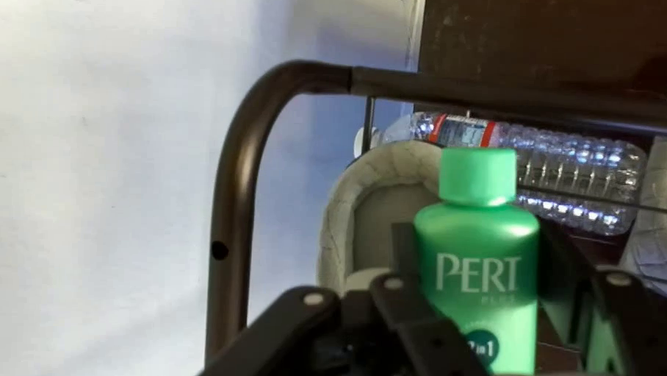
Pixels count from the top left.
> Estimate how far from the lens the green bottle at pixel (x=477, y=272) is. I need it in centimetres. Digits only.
14.9
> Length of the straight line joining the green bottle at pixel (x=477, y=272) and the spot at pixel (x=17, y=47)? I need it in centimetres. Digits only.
42.2
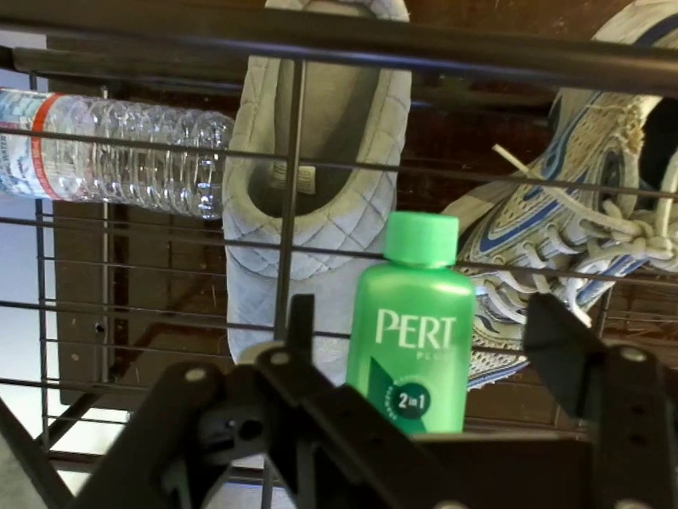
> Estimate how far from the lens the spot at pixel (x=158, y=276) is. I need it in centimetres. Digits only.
51.1
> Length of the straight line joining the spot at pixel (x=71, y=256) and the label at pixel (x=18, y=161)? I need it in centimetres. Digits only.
24.0
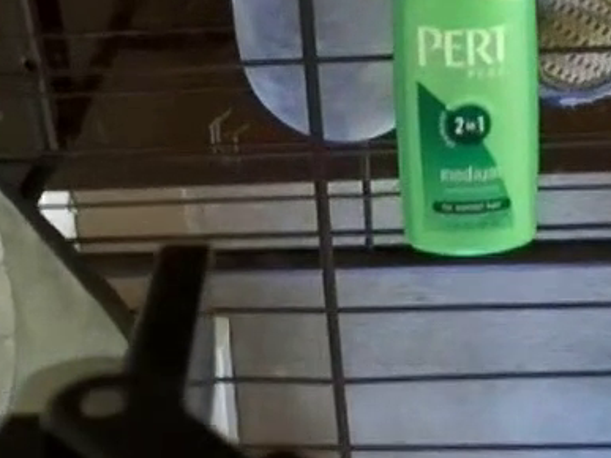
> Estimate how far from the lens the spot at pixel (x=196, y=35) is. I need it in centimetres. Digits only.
68.1
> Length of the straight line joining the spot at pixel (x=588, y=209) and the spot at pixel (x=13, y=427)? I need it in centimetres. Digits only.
61.7
